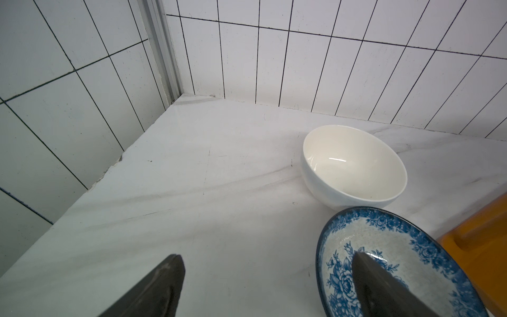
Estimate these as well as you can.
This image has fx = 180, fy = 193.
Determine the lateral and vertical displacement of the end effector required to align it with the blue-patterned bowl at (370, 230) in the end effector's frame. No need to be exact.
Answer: Shift 0.11 metres right and 0.05 metres down.
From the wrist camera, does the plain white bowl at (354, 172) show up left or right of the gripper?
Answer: Pretty sure it's right.
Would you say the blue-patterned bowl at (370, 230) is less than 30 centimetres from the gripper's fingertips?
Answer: Yes.
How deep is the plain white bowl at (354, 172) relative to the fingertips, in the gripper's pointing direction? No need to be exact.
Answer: It's 0.16 metres.
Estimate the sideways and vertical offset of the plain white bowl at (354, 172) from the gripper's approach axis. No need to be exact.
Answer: Go 0.13 metres right and 0.04 metres down.
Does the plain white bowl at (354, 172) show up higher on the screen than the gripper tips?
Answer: Yes.
